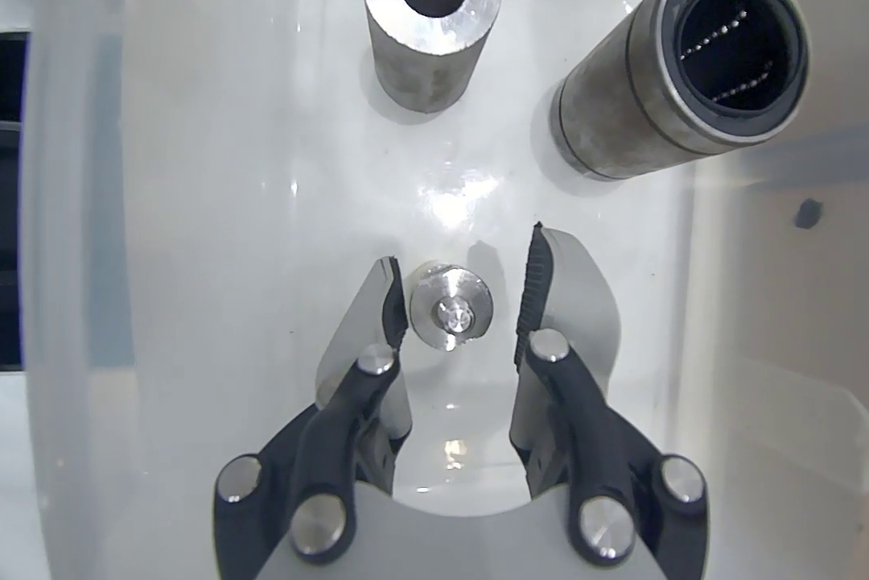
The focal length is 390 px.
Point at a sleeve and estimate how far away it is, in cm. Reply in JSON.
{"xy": [430, 27], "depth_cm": 10.2}
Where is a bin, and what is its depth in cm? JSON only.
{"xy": [99, 254], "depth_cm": 13.6}
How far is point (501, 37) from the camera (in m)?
0.155
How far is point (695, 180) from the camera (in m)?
0.172
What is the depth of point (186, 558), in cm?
15.3
